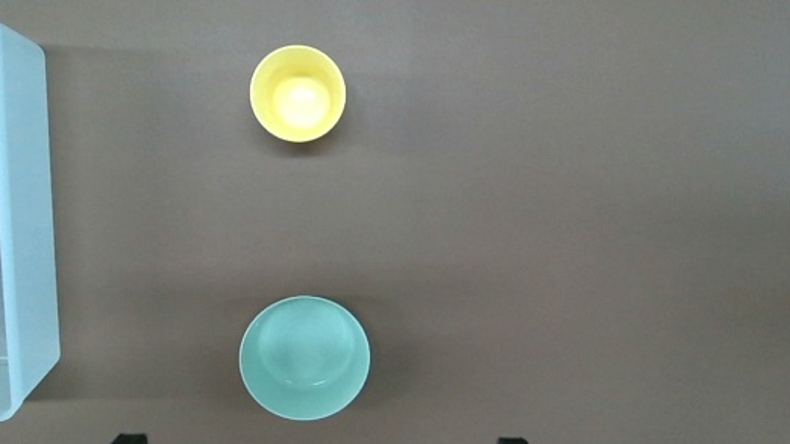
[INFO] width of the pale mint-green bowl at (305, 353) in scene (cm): 12.0
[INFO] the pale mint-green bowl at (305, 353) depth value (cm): 58.7
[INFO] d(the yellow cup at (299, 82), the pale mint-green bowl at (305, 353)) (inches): 10.4
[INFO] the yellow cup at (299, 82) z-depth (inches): 21.5
